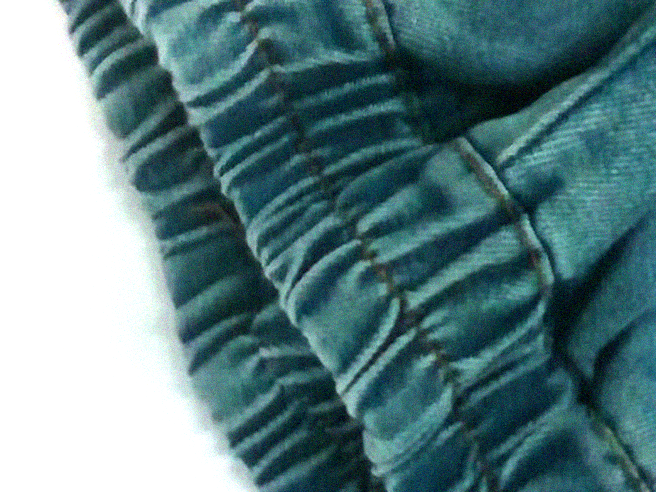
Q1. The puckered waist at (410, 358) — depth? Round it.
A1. roughly 19 centimeters

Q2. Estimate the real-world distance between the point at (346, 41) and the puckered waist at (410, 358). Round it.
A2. roughly 6 centimeters

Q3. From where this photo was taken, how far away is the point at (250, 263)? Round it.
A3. roughly 21 centimeters

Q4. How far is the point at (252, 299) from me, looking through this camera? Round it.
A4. roughly 21 centimeters

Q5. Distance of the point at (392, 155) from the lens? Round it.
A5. roughly 20 centimeters

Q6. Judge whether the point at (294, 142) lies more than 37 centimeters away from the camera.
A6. no

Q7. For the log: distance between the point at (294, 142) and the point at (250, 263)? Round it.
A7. roughly 3 centimeters

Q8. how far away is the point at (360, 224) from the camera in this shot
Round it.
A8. roughly 19 centimeters

